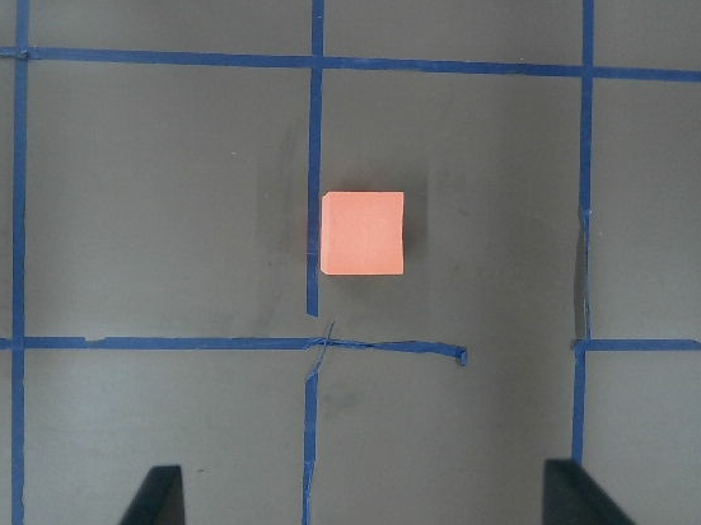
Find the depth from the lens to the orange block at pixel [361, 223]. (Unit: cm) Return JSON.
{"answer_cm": 44.8}
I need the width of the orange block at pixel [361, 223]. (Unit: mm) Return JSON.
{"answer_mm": 61}
